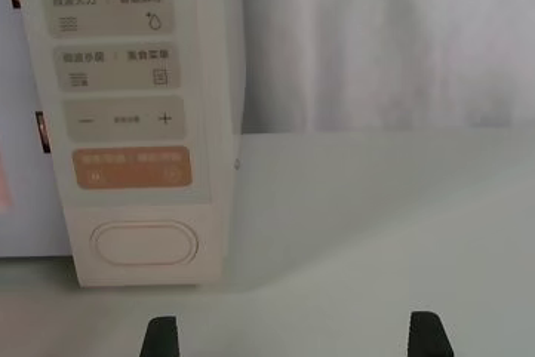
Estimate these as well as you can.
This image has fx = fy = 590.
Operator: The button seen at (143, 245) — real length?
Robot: Around 5.6 centimeters long.
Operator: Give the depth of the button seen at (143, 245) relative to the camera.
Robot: Maybe 31.1 centimeters.
